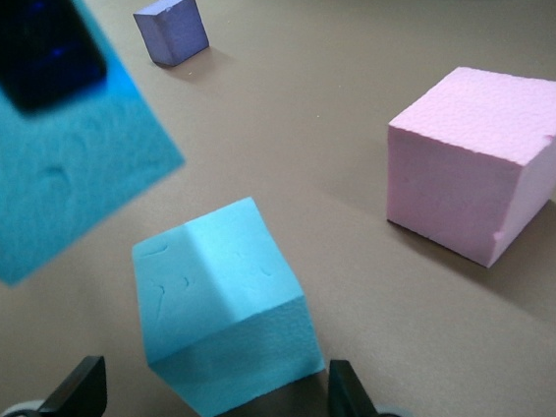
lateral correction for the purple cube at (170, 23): left
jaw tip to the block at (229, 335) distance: 4 cm
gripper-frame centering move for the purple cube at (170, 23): left: 8 cm / up: 27 cm
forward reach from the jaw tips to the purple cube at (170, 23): 33 cm
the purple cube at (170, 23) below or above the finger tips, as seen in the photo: above
